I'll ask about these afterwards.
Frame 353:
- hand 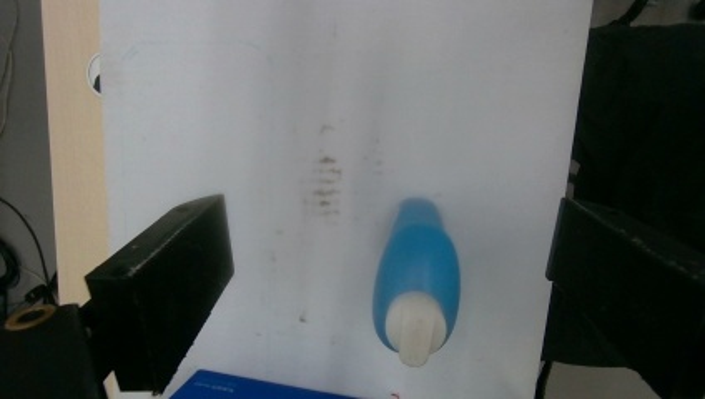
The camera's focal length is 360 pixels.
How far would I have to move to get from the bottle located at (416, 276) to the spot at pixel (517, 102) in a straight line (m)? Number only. 0.229
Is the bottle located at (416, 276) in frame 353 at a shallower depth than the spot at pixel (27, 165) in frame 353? yes
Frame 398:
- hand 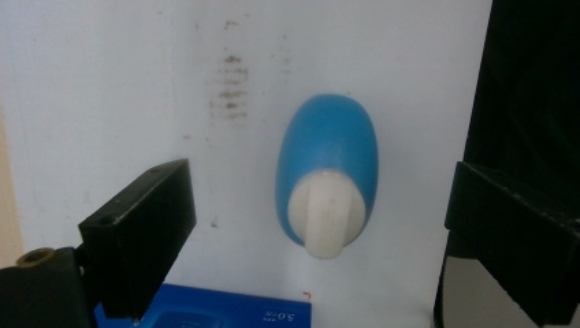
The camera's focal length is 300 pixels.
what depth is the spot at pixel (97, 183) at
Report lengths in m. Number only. 0.339
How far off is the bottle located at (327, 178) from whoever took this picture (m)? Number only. 0.125
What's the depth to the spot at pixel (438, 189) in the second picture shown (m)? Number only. 0.308
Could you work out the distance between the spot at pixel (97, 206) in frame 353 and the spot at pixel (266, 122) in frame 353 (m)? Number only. 0.258
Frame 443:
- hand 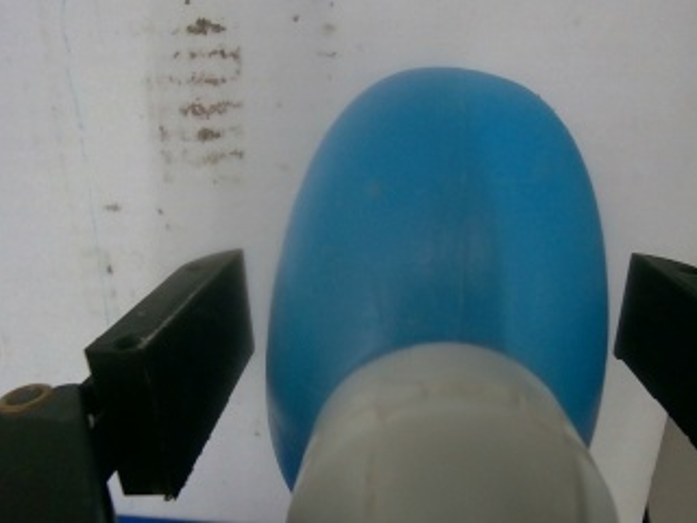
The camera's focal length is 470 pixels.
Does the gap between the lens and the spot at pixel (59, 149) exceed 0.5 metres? no
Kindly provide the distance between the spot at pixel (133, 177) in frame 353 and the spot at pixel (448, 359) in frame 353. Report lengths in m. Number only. 0.409
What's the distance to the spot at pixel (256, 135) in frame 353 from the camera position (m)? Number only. 0.386
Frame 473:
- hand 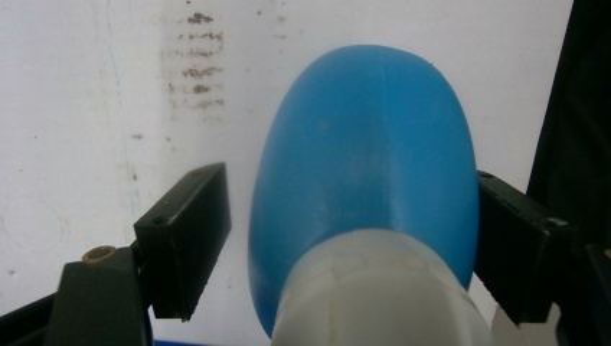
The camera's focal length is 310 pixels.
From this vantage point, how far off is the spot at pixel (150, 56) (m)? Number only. 0.214
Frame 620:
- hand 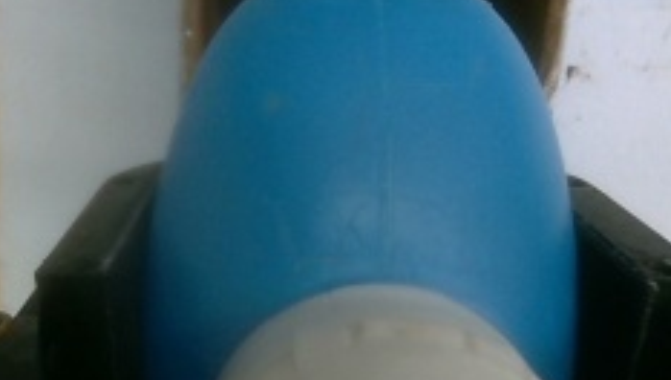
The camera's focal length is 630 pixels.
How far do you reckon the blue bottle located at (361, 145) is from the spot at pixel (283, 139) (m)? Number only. 0.010
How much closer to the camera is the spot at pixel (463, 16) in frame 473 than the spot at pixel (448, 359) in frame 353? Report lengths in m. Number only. 0.190
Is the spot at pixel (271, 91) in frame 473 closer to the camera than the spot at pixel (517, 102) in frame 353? yes
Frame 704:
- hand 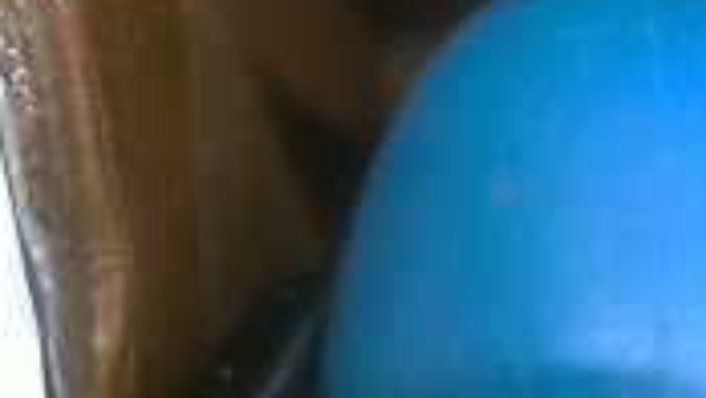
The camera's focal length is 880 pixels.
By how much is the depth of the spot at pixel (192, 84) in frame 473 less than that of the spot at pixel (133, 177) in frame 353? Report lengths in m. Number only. 0.197
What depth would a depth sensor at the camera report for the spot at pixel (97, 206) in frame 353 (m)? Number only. 0.452
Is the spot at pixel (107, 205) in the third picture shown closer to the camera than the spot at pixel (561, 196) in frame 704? no
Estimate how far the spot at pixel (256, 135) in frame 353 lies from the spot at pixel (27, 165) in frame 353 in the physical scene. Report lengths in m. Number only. 1.510
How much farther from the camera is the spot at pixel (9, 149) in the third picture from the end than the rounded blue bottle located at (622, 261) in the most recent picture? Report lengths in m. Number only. 0.167
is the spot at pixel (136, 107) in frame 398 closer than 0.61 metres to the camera yes
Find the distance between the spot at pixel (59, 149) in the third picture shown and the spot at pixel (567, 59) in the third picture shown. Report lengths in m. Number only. 0.235
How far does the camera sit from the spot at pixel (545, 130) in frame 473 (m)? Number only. 0.343
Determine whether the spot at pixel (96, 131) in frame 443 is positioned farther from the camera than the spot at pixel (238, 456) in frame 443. no
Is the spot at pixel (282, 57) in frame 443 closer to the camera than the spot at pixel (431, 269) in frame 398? yes
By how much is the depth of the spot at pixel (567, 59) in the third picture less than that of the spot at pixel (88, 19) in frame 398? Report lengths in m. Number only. 0.101
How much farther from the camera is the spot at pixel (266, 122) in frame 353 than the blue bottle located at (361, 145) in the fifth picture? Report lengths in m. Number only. 0.307
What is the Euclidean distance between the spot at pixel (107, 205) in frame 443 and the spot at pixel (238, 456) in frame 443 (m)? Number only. 0.149
